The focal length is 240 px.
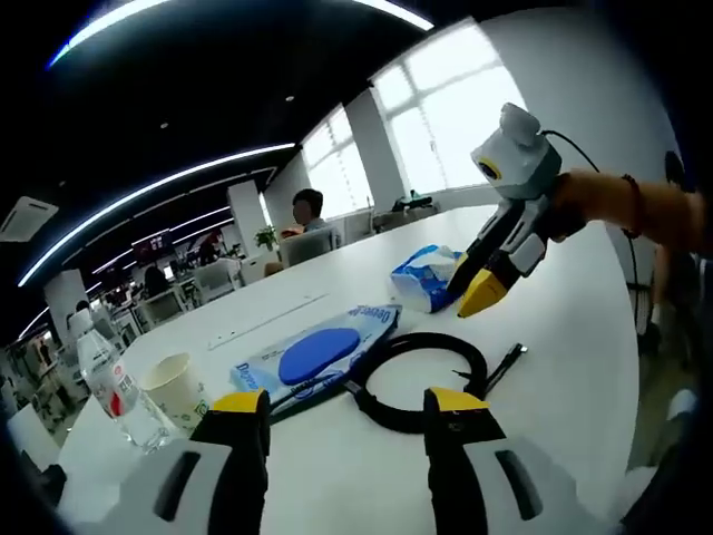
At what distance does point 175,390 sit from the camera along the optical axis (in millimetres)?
145

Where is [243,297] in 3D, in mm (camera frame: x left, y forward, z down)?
(408, 788, 62)

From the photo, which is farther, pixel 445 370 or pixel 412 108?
pixel 412 108

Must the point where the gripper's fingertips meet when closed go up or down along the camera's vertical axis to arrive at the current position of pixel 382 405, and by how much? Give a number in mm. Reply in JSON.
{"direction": "down", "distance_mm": 54}

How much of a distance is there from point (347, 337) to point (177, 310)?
2661 millimetres

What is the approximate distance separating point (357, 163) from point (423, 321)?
356.1 centimetres

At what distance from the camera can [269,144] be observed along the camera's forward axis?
389.4 cm

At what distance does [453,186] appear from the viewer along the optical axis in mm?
2256

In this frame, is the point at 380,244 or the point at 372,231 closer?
the point at 380,244

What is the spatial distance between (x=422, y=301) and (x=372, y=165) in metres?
3.173

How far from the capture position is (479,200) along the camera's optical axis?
2.033 m

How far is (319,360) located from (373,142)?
3277mm

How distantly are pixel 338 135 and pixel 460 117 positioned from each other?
7.419ft

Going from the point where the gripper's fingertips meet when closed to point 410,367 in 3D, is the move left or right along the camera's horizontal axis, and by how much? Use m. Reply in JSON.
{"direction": "right", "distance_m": 0.060}

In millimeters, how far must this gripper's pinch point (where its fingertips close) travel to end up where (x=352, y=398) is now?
107

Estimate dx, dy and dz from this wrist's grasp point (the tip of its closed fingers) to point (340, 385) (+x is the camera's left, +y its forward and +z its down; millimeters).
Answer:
(13, 103, 59)

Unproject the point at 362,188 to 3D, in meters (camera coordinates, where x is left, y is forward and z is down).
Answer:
(-0.112, 3.472, -1.418)

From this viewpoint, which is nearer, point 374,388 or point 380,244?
point 374,388

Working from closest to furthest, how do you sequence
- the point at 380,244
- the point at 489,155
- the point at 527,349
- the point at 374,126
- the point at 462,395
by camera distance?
the point at 462,395, the point at 489,155, the point at 527,349, the point at 380,244, the point at 374,126

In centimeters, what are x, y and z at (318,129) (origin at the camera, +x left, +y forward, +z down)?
(71.2, 378.2, -286.0)

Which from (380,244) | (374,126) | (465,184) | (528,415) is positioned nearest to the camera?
(528,415)

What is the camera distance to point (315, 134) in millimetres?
3881

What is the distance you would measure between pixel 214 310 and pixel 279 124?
4033mm

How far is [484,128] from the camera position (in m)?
1.661

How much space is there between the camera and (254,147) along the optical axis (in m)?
3.731

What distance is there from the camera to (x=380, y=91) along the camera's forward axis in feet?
7.875

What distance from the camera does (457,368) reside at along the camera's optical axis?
204 mm
